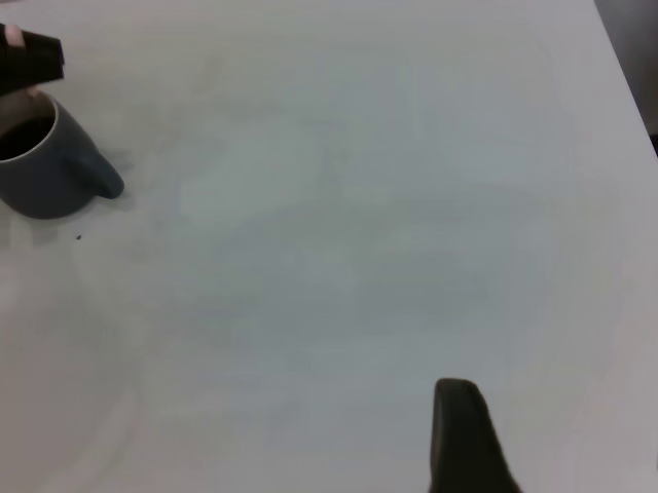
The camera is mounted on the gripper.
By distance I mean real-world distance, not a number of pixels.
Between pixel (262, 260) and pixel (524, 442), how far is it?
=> About 9.9 in.
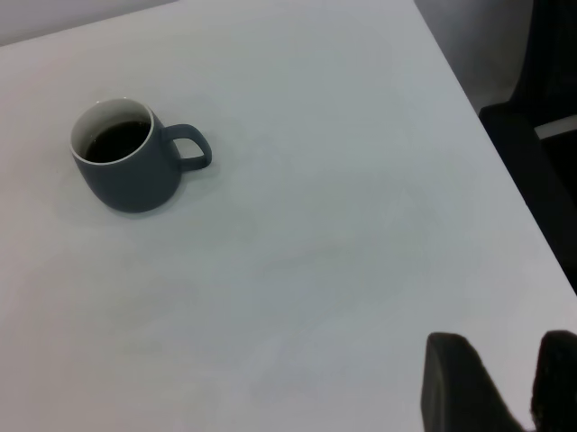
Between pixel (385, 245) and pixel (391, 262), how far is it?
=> About 0.7 in.
